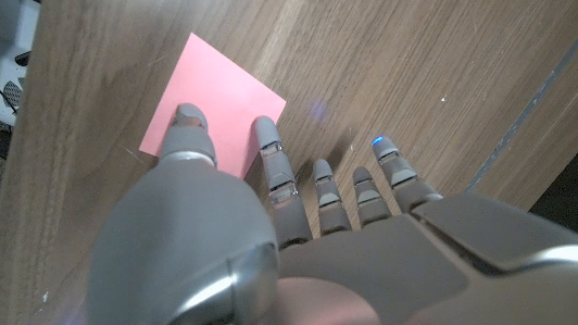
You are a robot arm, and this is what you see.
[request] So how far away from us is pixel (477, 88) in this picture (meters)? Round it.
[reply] 0.28 m
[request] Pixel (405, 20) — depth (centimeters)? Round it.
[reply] 21 cm
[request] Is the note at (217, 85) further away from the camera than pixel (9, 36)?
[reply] no
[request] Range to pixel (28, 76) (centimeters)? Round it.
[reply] 12 cm
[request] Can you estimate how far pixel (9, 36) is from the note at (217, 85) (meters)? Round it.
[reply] 0.63 m
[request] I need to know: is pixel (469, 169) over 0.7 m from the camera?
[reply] no
